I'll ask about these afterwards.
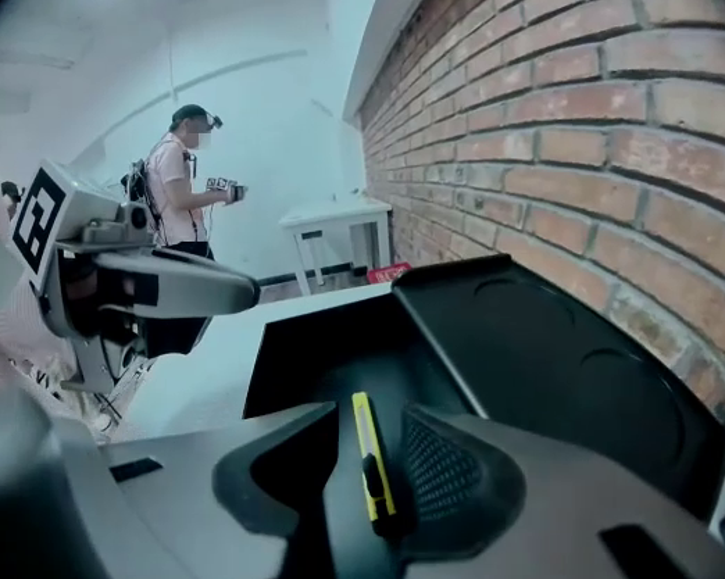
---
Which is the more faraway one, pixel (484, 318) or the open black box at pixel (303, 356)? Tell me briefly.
The open black box at pixel (303, 356) sits farther back.
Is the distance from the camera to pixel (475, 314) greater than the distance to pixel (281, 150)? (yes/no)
no
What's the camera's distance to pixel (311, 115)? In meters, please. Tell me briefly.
Close to 1.47 metres.
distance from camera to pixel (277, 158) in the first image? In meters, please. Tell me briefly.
Roughly 1.62 metres from the viewpoint.
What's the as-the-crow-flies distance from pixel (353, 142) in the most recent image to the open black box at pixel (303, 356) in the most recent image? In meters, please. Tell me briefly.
About 1.85 metres.
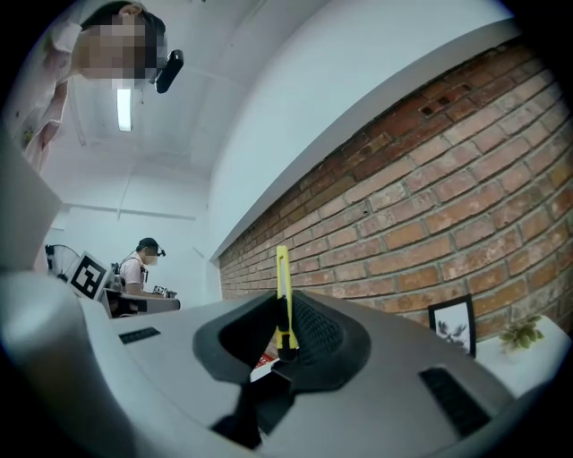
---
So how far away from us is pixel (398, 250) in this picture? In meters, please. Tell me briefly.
That's 0.30 metres.
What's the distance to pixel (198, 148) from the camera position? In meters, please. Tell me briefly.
It's roughly 1.80 metres from the lens.
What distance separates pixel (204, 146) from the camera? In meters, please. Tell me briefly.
It's 1.80 metres away.
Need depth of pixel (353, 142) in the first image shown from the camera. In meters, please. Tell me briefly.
I'd estimate 1.54 metres.
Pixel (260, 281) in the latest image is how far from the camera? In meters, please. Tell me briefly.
0.83 metres from the camera.
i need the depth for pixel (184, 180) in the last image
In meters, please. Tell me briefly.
About 2.01 metres from the camera.
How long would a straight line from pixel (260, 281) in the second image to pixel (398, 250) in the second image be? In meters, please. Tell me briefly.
It comes to 0.77 metres.
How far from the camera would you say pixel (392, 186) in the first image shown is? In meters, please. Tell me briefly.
The depth is 0.99 metres.
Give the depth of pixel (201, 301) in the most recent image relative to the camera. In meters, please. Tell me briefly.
Approximately 1.53 metres.
